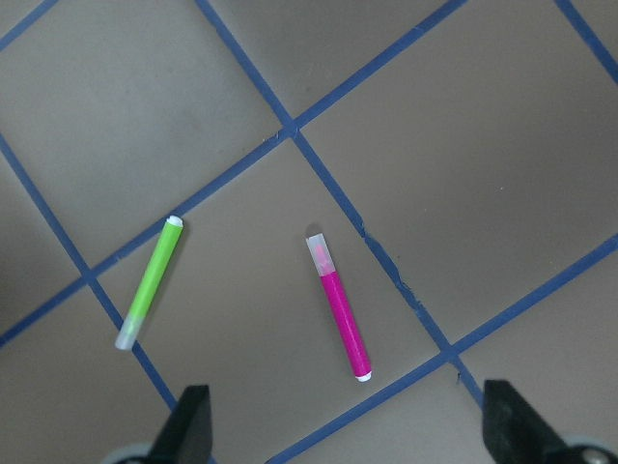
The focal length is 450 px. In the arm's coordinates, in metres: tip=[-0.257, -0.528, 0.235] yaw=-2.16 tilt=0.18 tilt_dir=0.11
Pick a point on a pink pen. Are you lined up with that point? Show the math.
Pink pen: at (333, 287)
Where the gripper would land: (358, 305)
Gap right in the picture ~ -0.021 m
Gap up in the picture ~ 0.016 m
Picture right, in the arm's axes = (cos(yaw), sin(yaw)) = (cos(-2.16), sin(-2.16)) = (-0.556, -0.831)
Picture up, in the arm's axes = (-sin(yaw), cos(yaw)) = (0.831, -0.556)
Move = gap right * picture right + gap up * picture up = -0.021 * (-0.556, -0.831) + 0.016 * (0.831, -0.556) = (0.025, 0.009) m
New position = tip + move = (-0.257, -0.528) + (0.025, 0.009) = (-0.232, -0.519) m
Length of the move = sqrt(0.025**2 + 0.009**2) = 0.027 m
Lined up (within 0.02 m)? 0.027 >= 0.02, so no
